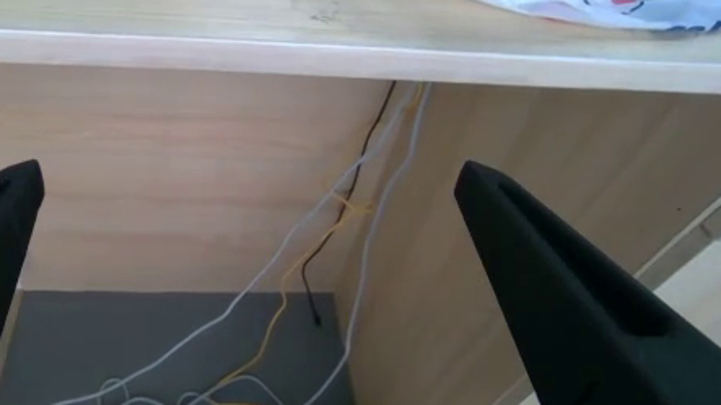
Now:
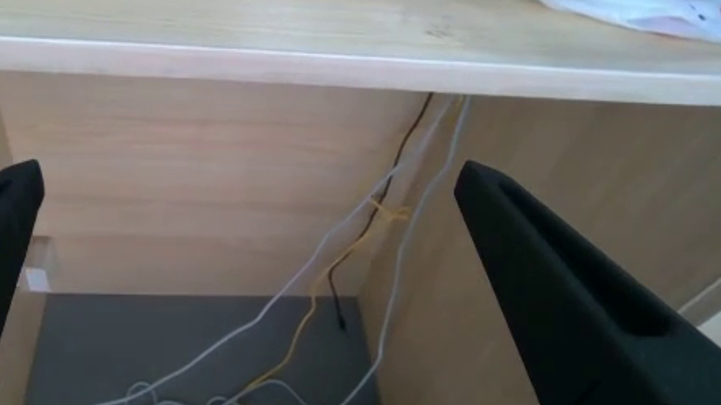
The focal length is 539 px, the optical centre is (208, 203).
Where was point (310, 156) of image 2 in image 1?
[275, 152]
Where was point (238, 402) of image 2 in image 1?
[210, 397]
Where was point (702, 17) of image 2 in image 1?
[587, 1]
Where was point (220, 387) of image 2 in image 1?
[192, 383]
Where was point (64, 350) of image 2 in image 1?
[37, 347]
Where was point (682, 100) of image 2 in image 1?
[568, 82]
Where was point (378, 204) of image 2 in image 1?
[345, 199]
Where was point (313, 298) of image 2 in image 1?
[283, 294]
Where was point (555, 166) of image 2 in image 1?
[503, 157]
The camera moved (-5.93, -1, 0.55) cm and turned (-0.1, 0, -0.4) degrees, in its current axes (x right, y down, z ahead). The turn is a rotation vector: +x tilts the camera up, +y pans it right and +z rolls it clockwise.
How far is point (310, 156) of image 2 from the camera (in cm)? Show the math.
Match in image 1: (275, 152)
Lens distortion: small
Without the rotation = (275, 152) rotated by (0.1, 0, 0.4) degrees = (275, 152)
Disparity in x = 275 - 310 = -35 px
Pixels from centre = 275 - 208 = 67 px
Depth = (focal length · move right - pixels from centre · move ahead) / disparity = (539 · (-5.93) - 67 · 0.55) / (-35) = (-3196.27 - 36.85) / (-35) = -3233.12 / (-35) = 92.4 cm
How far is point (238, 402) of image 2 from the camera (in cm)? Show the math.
Match in image 1: (210, 397)
Lens distortion: small
Without the rotation = (210, 397) rotated by (0.1, 0, 0.4) degrees = (209, 396)
Disparity in x = 209 - 238 = -29 px
Pixels from centre = 209 - 208 = 1 px
Depth = (focal length · move right - pixels from centre · move ahead) / disparity = (539 · (-5.93) - 1 · 0.55) / (-29) = (-3196.27 - 0.55) / (-29) = -3196.82 / (-29) = 110.2 cm
